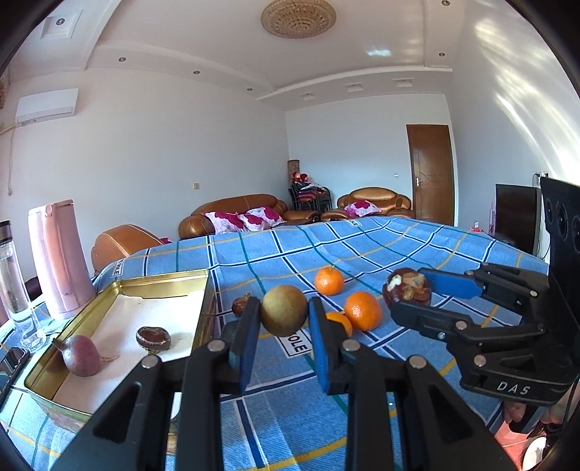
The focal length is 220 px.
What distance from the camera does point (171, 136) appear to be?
2.364 m

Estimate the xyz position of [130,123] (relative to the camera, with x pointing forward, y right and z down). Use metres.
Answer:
(1.839, -1.804, -1.469)

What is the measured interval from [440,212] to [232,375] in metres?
4.614

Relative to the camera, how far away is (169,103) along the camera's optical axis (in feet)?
7.224

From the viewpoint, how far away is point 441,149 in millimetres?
3094

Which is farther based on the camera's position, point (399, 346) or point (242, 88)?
point (242, 88)

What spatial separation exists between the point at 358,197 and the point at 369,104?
1.993 meters

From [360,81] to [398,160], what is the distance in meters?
1.643

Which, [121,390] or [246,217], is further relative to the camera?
[246,217]

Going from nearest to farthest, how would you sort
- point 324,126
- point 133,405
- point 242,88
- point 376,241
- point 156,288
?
point 133,405, point 156,288, point 376,241, point 242,88, point 324,126

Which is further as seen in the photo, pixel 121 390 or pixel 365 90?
pixel 365 90

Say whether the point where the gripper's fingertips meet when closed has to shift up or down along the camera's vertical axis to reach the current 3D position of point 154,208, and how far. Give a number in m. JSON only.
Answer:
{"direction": "up", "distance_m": 0.516}

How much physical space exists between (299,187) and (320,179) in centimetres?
58.2

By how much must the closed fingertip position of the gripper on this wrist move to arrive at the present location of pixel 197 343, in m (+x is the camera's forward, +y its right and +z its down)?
(0.043, -0.076, 0.050)

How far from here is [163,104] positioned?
2144 millimetres

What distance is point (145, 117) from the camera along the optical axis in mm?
1984

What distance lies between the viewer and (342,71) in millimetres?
2725

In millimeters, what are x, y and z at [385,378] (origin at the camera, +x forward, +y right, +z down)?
(63, 36, 46)

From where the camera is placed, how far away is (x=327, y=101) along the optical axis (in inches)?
151.53

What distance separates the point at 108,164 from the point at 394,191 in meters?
4.525

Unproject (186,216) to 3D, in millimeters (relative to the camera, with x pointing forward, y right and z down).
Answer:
(2729, -1290, -421)

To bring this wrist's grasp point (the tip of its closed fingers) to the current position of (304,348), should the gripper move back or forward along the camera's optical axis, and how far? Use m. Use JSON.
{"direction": "forward", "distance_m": 0.090}

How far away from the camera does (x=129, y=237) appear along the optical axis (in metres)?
1.160

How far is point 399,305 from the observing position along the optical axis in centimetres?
12.1

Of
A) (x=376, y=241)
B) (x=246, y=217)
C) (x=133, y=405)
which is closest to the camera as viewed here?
(x=133, y=405)

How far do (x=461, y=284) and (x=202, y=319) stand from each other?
0.241 m

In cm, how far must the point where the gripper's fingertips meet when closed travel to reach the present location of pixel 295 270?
30.6
